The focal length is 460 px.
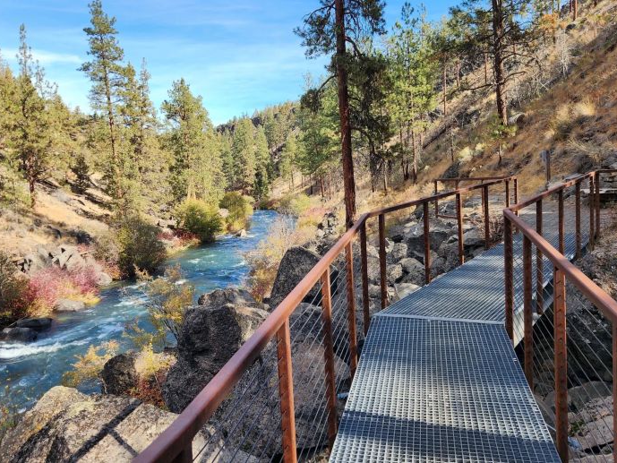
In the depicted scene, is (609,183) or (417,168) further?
(417,168)

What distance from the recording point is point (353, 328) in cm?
392

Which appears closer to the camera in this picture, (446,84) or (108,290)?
(108,290)

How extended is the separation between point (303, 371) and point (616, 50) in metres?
29.5

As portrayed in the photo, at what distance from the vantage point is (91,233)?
25758 mm

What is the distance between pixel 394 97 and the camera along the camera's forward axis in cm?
2914

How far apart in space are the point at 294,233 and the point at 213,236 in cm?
1439

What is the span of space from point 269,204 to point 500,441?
221ft

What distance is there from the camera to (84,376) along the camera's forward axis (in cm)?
1024

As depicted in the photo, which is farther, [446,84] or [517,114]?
[446,84]

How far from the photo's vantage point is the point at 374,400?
11.5 ft

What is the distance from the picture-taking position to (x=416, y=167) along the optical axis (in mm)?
34068

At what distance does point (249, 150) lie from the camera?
74586mm

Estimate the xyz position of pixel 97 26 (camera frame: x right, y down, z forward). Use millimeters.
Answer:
(-14224, -13795, 30352)

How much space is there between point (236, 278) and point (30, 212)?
48.4 feet

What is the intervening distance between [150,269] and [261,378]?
1929 centimetres

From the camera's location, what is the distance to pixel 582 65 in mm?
27905

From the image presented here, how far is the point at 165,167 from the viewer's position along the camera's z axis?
3563 centimetres

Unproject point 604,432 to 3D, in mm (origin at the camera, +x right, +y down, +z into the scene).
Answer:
(2425, 1653, 3928)

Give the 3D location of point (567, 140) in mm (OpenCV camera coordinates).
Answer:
(11168, -3954, 20635)

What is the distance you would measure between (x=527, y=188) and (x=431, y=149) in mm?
20837

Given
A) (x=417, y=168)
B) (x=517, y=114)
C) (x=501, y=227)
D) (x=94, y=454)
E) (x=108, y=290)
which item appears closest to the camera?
(x=94, y=454)

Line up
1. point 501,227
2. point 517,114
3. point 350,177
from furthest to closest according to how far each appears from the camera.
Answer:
point 517,114 → point 350,177 → point 501,227
